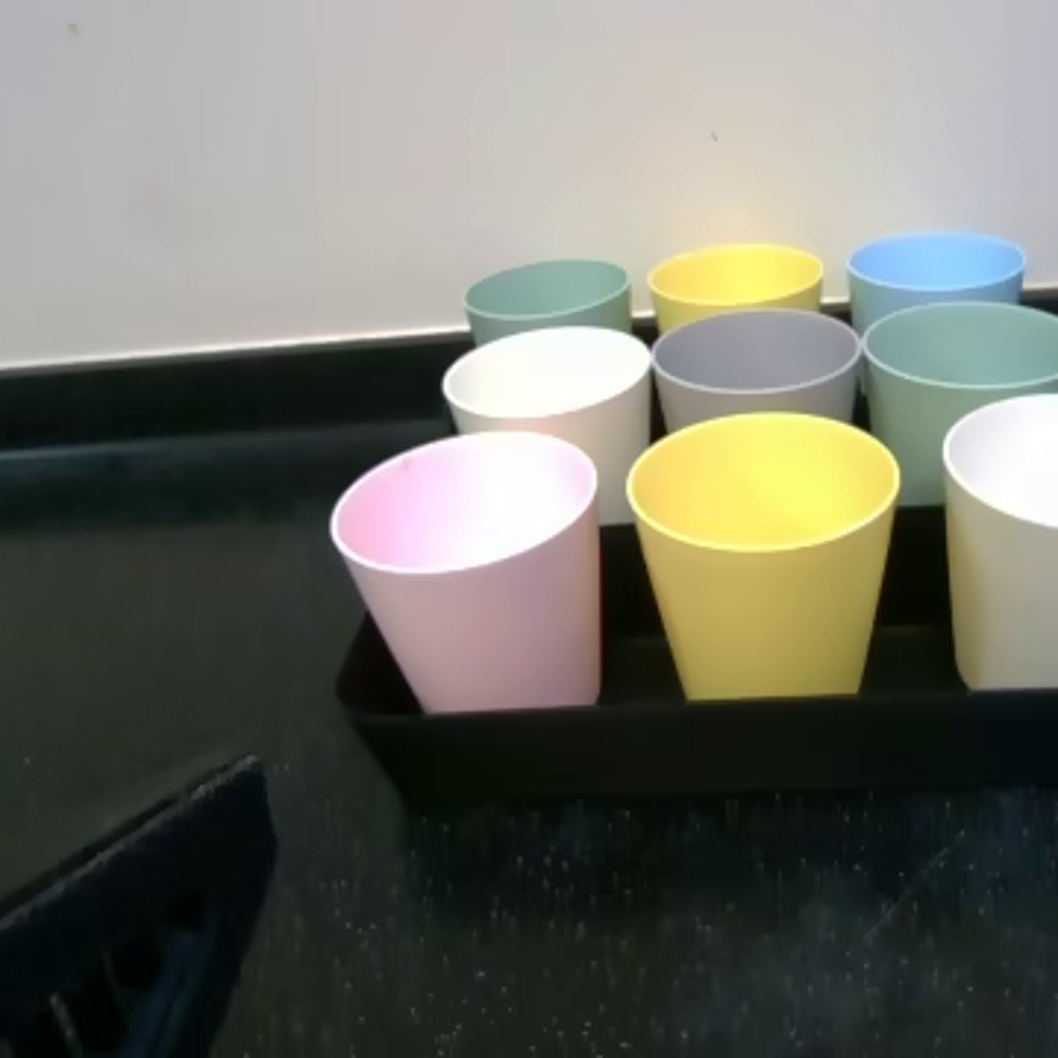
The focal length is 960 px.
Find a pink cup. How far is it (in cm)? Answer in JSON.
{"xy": [474, 574], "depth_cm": 24.3}
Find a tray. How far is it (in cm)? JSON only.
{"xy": [780, 747], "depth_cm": 27.4}
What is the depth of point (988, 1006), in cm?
22.7
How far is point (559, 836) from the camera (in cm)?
28.1
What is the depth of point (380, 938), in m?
0.257
